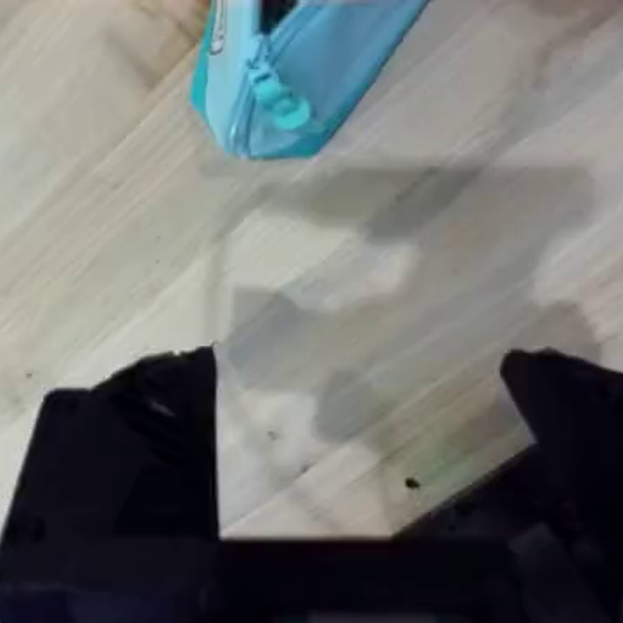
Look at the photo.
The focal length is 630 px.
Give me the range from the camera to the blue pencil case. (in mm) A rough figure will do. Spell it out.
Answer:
Two hundred fifty-nine millimetres
